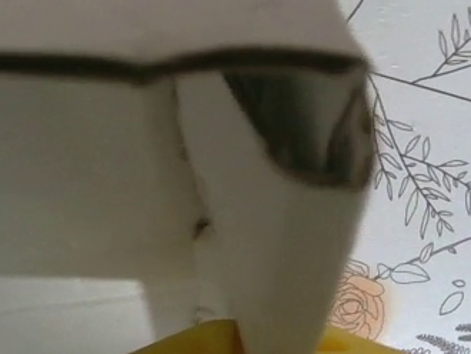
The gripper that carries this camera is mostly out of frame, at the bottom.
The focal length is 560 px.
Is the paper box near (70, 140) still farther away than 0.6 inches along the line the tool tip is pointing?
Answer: yes
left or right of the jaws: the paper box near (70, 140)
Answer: left
